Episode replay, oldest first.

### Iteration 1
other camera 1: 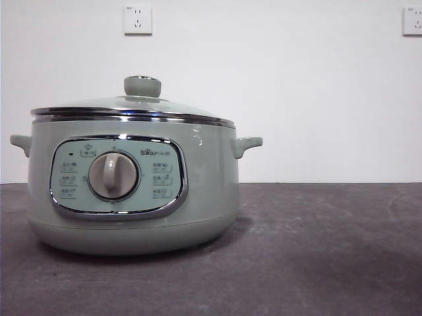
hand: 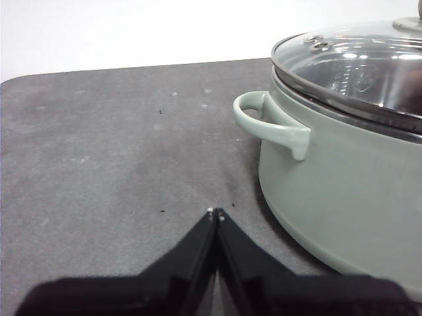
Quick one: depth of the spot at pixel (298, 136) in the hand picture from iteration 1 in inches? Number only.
7.8
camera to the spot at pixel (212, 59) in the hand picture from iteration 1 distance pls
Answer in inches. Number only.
29.2

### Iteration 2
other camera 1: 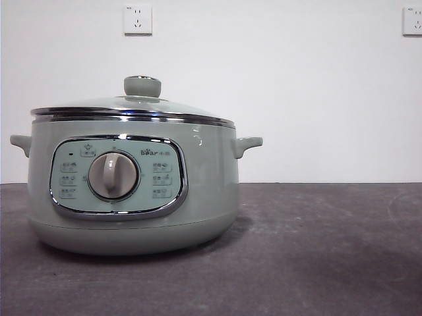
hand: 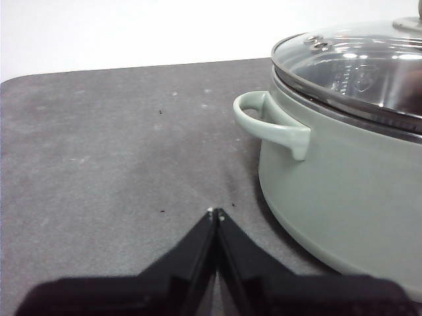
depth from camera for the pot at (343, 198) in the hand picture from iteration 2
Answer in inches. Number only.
7.6
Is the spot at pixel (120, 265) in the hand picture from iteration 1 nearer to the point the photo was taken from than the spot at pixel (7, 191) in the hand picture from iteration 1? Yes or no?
yes
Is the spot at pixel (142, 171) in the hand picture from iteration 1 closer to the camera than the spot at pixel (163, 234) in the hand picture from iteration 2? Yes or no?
no
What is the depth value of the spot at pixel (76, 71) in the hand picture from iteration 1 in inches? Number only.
27.7
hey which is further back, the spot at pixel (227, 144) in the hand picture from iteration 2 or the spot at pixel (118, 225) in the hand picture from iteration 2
spot at pixel (227, 144) in the hand picture from iteration 2
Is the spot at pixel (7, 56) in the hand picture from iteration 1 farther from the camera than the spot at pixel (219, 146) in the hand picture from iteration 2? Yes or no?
yes
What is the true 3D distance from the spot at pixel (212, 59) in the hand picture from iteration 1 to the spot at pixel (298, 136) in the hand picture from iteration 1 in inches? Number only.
23.4
